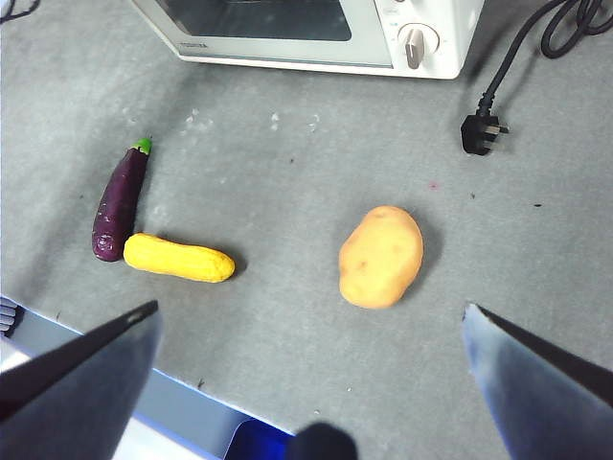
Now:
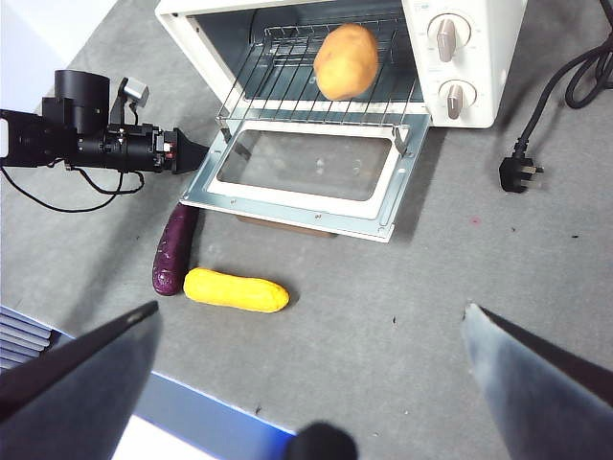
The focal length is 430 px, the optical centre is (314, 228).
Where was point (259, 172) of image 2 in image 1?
[210, 126]
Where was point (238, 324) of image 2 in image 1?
[184, 293]
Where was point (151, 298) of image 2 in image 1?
[95, 264]
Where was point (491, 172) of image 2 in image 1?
[455, 130]
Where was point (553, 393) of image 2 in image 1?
on the gripper
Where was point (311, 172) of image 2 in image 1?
[265, 128]
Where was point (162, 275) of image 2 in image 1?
[101, 240]
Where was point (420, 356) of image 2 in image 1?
[366, 331]
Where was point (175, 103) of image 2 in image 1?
[122, 45]
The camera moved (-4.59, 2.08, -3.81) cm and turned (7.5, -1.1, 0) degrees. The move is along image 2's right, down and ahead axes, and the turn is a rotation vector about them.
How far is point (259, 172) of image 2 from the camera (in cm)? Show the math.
Match in image 1: (210, 126)
Lens distortion: small
Corrected for the turn = (210, 126) rotated by (-7.5, 1.1, 0) degrees = (221, 184)
Disparity in x = 221 - 259 = -38 px
Pixels from centre = 221 - 314 = -93 px
Depth = (focal length * move right - pixels from centre * move ahead) / disparity = (430 * (-4.59) - (-93) * (-3.81)) / (-38) = (-1973.7 - 354.33) / (-38) = -2328.03 / (-38) = 61.3 cm
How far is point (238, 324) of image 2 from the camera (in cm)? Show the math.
Match in image 1: (184, 293)
Lens distortion: small
Corrected for the turn = (184, 293) rotated by (-7.5, 1.1, 0) degrees = (189, 352)
Disparity in x = 189 - 238 = -49 px
Pixels from centre = 189 - 314 = -125 px
Depth = (focal length * move right - pixels from centre * move ahead) / disparity = (430 * (-4.59) - (-125) * (-3.81)) / (-49) = (-1973.7 - 476.25) / (-49) = -2449.95 / (-49) = 50.0 cm
